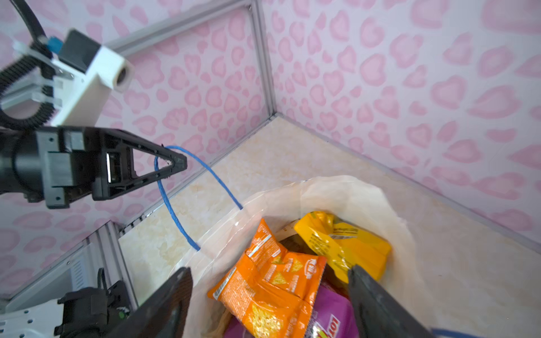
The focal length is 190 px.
the spot at pixel [390, 20] or the spot at pixel [157, 218] in front: The spot at pixel [390, 20]
Distance (the spot at pixel [44, 86], the spot at pixel [157, 218]): 20 inches
spatial distance the spot at pixel [134, 122] to the spot at pixel [390, 20]: 27 inches
